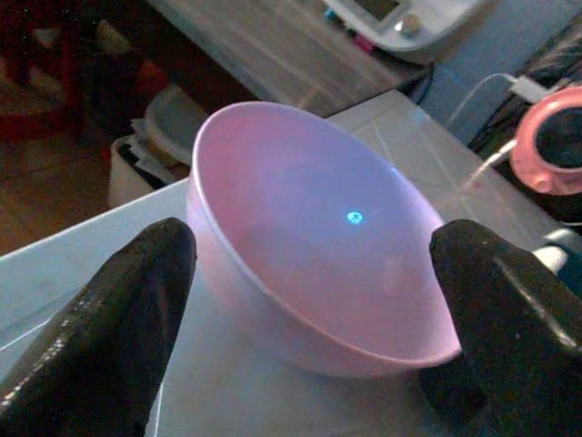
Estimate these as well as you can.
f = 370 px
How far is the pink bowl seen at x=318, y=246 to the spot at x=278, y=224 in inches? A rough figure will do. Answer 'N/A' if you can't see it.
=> roughly 1 inch
